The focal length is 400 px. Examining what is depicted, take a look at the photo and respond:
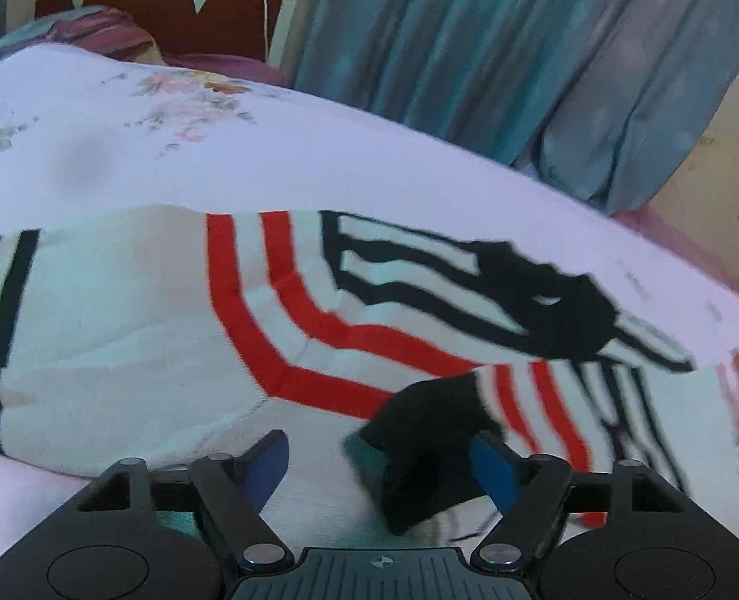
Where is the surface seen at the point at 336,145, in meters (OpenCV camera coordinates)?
(-0.033, -0.154, 0.379)

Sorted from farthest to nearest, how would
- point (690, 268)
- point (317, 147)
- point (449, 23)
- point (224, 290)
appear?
point (449, 23), point (690, 268), point (317, 147), point (224, 290)

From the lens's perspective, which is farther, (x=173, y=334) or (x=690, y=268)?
(x=690, y=268)

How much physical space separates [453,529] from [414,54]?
4.813 ft

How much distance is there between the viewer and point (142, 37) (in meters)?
1.016

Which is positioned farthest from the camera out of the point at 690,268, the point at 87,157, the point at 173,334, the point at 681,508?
the point at 690,268

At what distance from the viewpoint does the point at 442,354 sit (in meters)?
0.232

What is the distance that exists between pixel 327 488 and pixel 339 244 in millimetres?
161

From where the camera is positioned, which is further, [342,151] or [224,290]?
[342,151]

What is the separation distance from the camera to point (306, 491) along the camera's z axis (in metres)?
0.158

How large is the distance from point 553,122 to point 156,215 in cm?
142.8

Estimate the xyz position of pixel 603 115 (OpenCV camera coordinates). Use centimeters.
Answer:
(83.8, -70.2, 118.1)

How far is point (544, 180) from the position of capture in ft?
4.537

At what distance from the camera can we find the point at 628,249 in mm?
439

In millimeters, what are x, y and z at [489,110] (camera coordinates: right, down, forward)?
(436, -719, 1342)

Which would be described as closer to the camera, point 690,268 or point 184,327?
point 184,327

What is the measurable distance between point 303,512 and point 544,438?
13.7 centimetres

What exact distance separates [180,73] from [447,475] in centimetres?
51.8

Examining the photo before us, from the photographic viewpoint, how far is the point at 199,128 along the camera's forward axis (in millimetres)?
339

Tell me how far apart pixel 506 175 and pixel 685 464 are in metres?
0.368

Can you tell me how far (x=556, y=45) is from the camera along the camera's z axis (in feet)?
3.578

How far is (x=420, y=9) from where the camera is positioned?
3.668 feet

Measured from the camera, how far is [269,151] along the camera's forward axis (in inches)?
13.41
